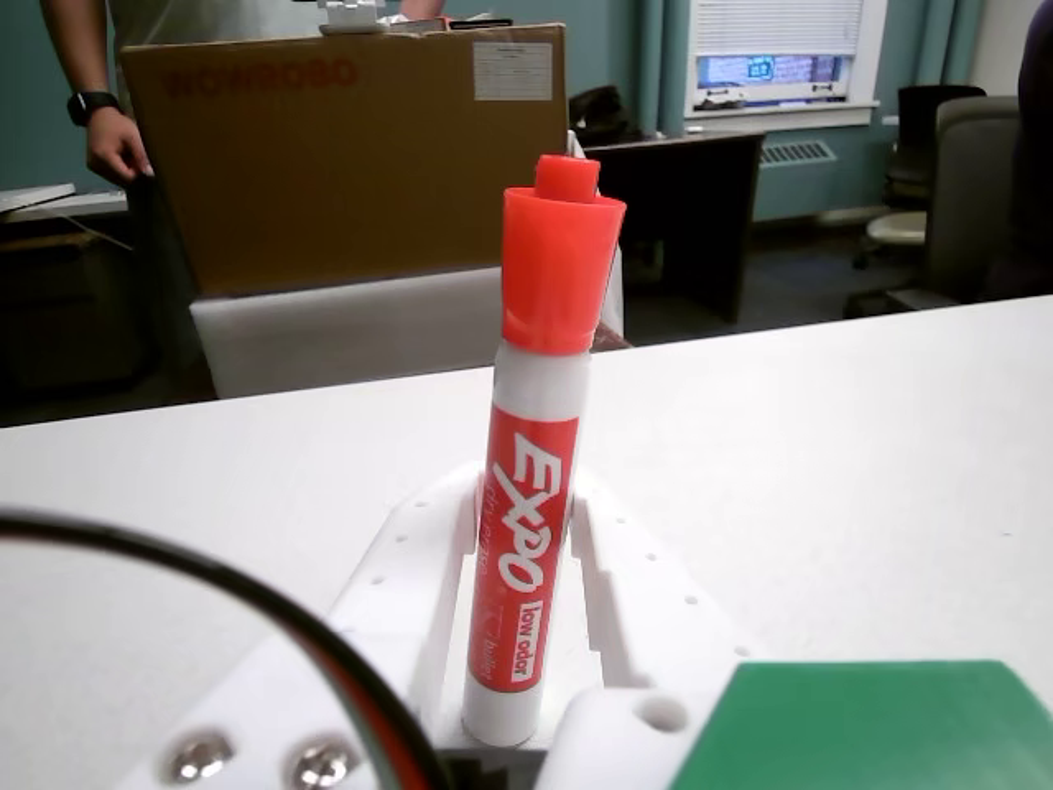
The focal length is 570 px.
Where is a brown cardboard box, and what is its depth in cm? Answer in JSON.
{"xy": [331, 160], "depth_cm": 53.9}
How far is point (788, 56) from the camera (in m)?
2.713
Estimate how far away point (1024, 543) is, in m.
0.173
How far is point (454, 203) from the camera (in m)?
0.585
